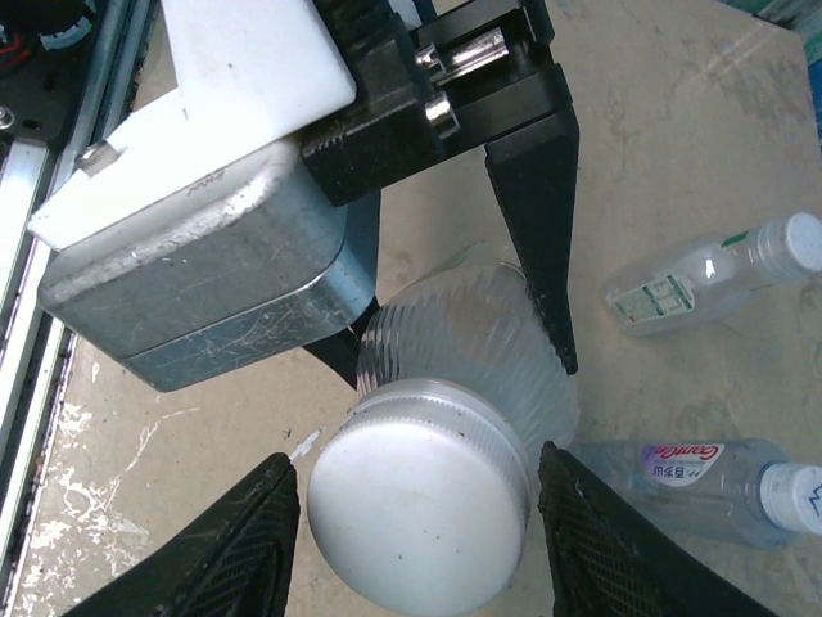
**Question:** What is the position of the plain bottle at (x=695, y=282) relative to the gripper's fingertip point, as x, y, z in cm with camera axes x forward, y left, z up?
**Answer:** (26.1, -20.1, 4.9)

